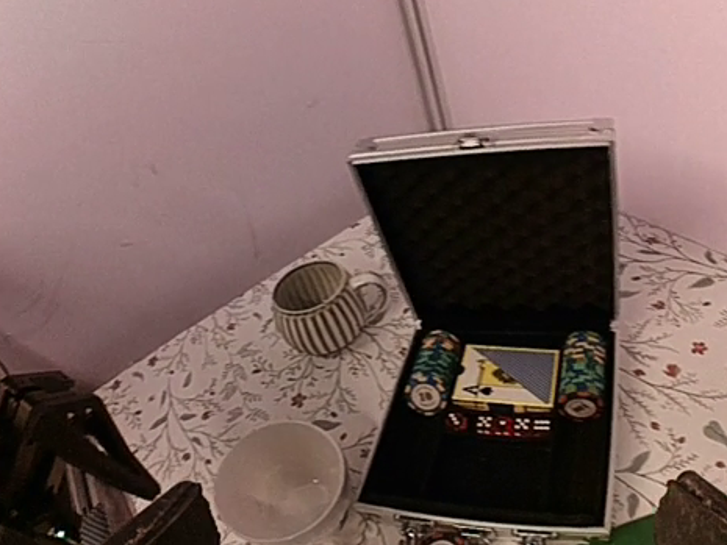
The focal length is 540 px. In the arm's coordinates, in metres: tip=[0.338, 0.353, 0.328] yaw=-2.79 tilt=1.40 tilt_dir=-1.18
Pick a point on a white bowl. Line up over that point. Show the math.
White bowl: at (282, 478)
Spot straight below the gripper: below the picture
Error right in the picture ≈ -0.204 m
Error up in the picture ≈ 0.185 m
Picture right, in the arm's axes = (cos(yaw), sin(yaw)) = (cos(-2.79), sin(-2.79)) = (-0.939, -0.344)
Picture up, in the arm's axes = (-sin(yaw), cos(yaw)) = (0.344, -0.939)
Move = error right × picture right + error up × picture up = -0.204 × (-0.939, -0.344) + 0.185 × (0.344, -0.939) = (0.255, -0.104) m
Target = tip + move = (0.338, 0.353) + (0.255, -0.104) = (0.593, 0.249) m
Length of the move = √(0.255² + (-0.104)²) = 0.275 m
Lined up before the move (within 0.02 m)? 0.275 ≥ 0.02, so no
